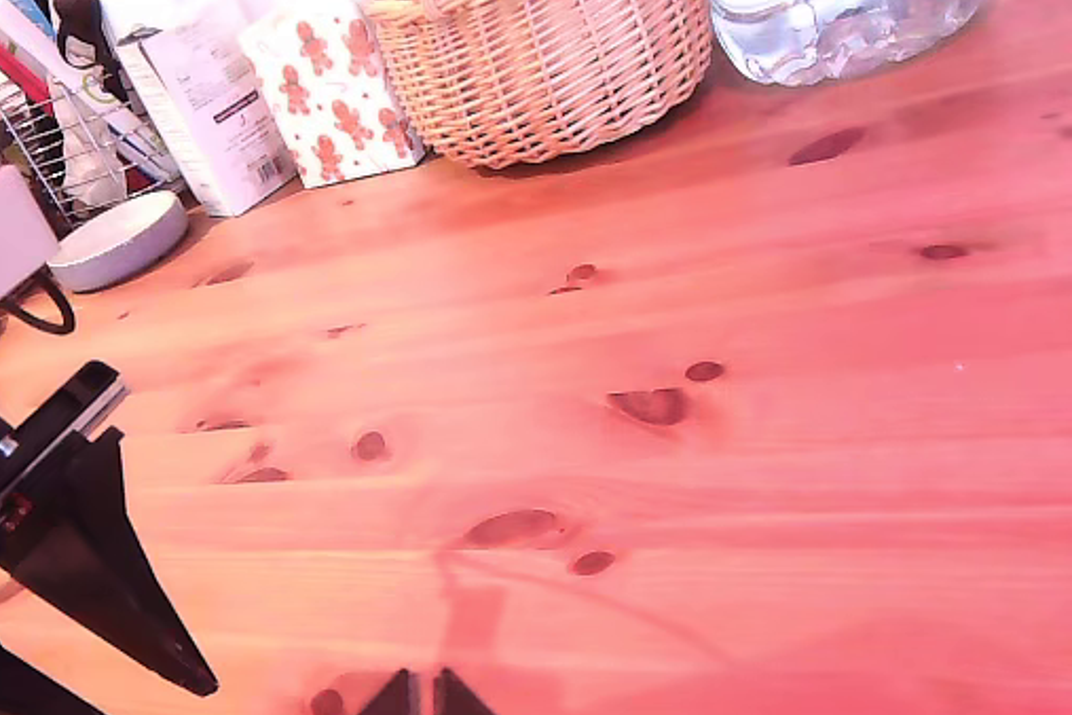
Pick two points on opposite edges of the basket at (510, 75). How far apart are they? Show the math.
Actual size ≈ 20.3 cm
Edge pixels: (390, 76), (703, 76)
Apparent size = 703 − 390 = 313 px
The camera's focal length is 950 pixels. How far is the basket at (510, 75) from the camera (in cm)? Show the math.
Distance = focal length × actual size ÷ apparent size = 950 × 20.3 ÷ 313 = 61.6 cm
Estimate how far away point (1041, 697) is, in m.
0.23
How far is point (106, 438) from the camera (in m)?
0.28
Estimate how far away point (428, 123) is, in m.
0.66
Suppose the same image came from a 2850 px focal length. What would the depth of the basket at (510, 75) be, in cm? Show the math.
Distance = focal length × actual size ÷ apparent size = 2850 × 20.3 ÷ 313 = 184.8 cm
